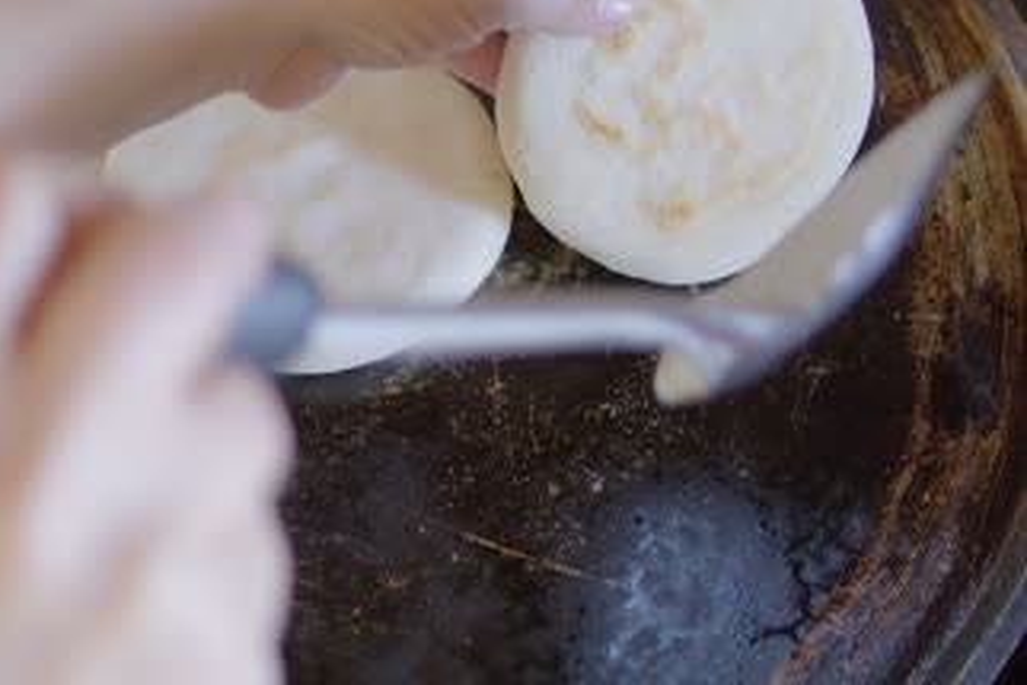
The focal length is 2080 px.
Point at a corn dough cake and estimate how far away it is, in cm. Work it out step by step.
Location: (349, 189)
Opposite edges: (119, 144), (508, 224)
Size in pixels = √((508 - 119)² + (224 - 144)²) = 397 px
Real size ≈ 10.8 cm
Depth = focal length · real size / size in pixels = 2080 · 10.8 / 397 = 56.6 cm
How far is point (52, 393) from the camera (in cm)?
31.3
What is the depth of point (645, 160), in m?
0.541
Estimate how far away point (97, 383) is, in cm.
31.3
